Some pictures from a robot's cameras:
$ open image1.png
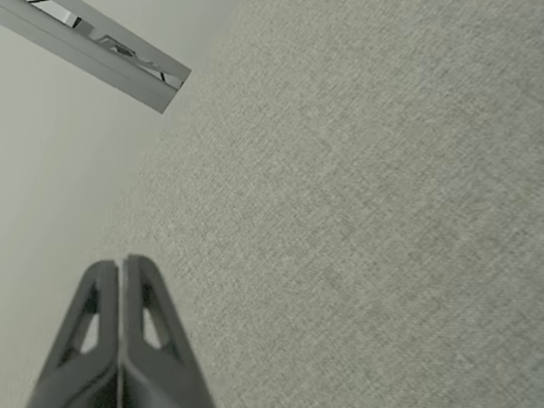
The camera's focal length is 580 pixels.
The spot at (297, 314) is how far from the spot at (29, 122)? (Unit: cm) 53.1 cm
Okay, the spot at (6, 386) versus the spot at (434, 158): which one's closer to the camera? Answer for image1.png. The spot at (434, 158)
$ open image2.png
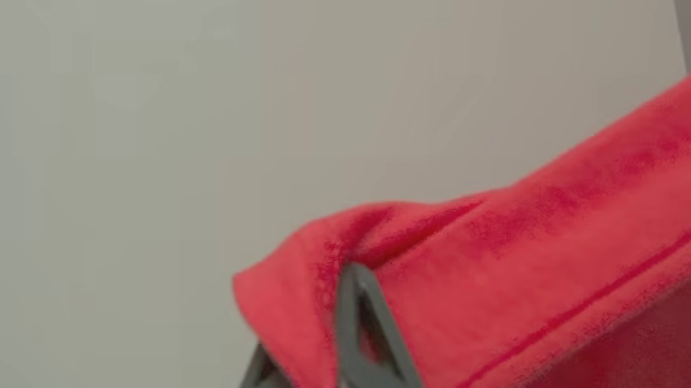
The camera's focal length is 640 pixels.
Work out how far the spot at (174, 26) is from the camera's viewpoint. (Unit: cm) 34.2 cm
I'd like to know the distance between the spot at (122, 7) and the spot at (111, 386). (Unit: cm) 20.4 cm
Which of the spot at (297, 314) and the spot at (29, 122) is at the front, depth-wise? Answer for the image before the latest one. The spot at (297, 314)
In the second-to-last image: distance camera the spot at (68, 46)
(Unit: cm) 61.2 cm
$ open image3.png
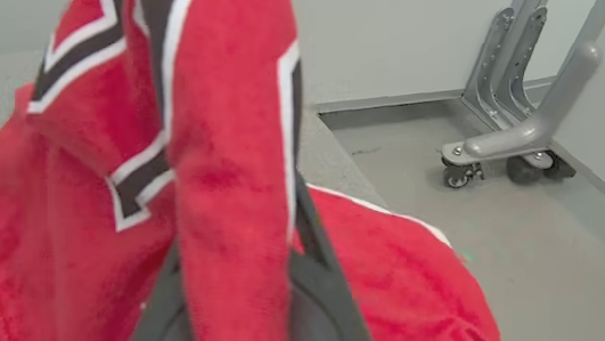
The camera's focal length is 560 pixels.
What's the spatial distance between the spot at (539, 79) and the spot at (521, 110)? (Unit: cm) 7.9 cm
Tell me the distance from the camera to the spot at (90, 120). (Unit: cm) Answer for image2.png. 33.2 cm
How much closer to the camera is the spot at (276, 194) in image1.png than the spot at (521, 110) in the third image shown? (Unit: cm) 78.7 cm
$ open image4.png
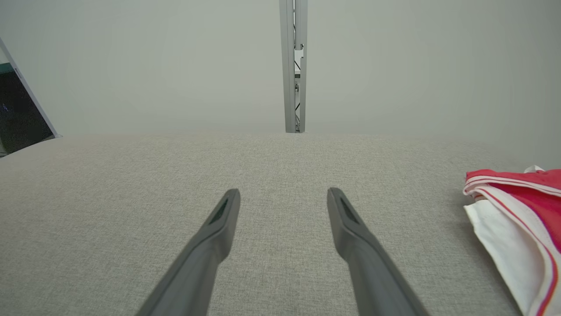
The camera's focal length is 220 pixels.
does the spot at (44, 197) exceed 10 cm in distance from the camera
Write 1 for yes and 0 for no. 1
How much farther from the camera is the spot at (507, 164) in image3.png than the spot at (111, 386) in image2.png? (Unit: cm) 65.8 cm
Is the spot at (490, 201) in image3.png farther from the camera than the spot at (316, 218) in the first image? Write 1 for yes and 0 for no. 1
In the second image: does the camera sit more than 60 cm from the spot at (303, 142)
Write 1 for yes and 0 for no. 0
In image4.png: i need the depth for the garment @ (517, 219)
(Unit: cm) 16.7 cm
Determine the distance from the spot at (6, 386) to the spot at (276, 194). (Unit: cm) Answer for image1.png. 29.7 cm
